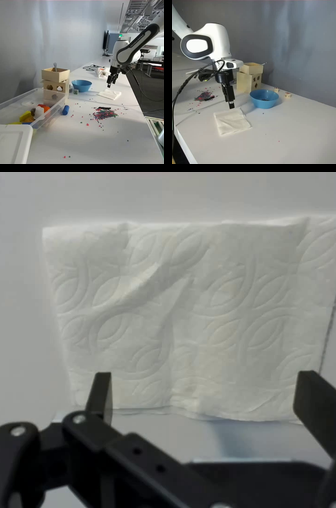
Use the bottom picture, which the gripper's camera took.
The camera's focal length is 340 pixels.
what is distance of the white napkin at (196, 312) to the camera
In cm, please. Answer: 22.5 cm
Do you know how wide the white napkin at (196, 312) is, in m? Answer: 0.182 m
